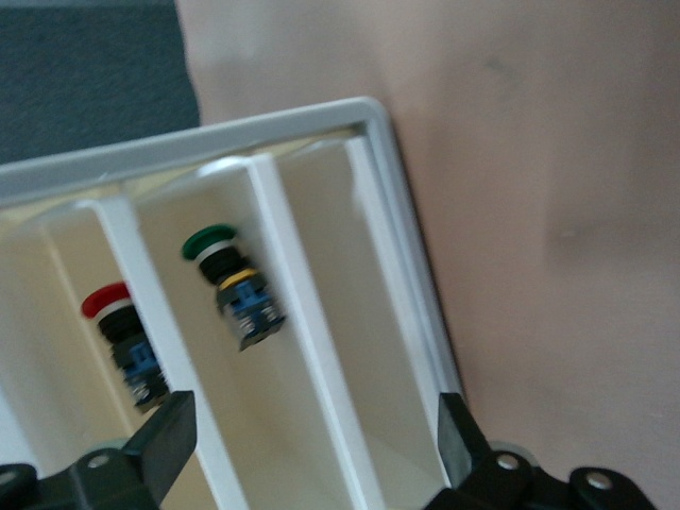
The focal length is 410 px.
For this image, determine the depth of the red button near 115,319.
About 25.9 centimeters from the camera.
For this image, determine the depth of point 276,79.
About 35.3 centimeters from the camera.
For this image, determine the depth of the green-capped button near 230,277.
About 26.1 centimeters from the camera.
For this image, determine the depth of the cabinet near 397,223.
About 25.3 centimeters from the camera.
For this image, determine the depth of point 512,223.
About 19.7 centimeters from the camera.
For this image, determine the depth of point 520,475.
About 9.9 centimeters from the camera.
